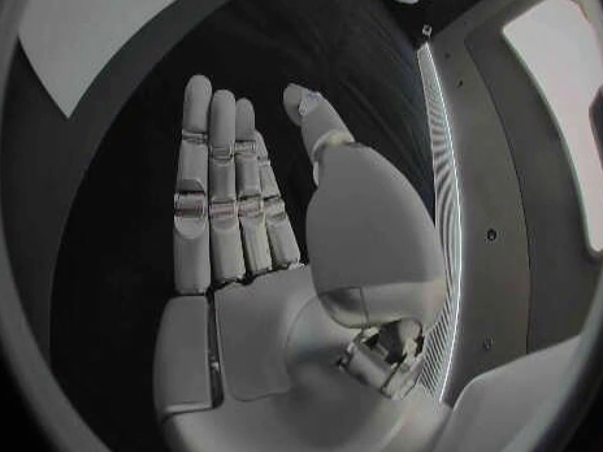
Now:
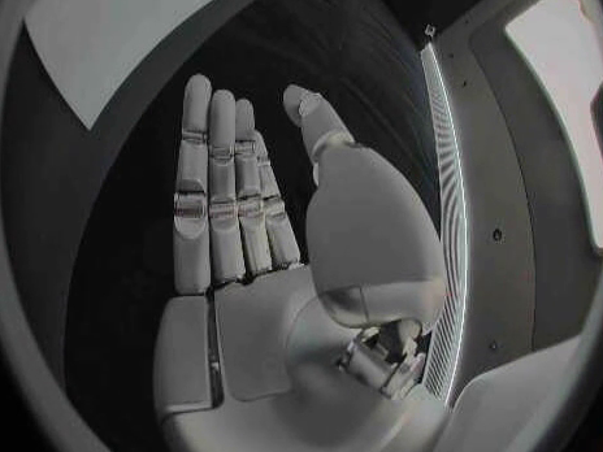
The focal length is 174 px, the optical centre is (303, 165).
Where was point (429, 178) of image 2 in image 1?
[426, 178]
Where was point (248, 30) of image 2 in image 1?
[243, 24]
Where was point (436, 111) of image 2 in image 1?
[431, 111]
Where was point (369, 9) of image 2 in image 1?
[367, 7]
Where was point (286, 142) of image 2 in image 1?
[279, 138]
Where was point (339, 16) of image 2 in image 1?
[336, 12]
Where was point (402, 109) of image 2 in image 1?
[398, 108]
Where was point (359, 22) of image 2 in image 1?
[356, 20]
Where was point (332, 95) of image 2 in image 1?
[330, 94]
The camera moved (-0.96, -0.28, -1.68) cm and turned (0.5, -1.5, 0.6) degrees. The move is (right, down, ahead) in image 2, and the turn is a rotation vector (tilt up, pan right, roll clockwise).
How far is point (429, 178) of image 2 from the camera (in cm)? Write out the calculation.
In image 1: (426, 178)
Lens distortion: too large to triangulate
Estimated depth ≈ 118.8 cm
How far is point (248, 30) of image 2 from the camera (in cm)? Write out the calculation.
In image 1: (243, 24)
Lens distortion: too large to triangulate
Estimated depth ≈ 70.8 cm
